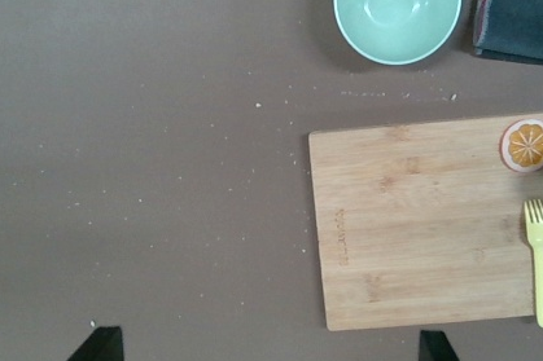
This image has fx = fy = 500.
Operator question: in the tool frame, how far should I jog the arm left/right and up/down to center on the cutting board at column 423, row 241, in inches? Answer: Right: 5.6 in, down: 3.0 in
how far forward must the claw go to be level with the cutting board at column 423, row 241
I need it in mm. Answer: Around 389 mm
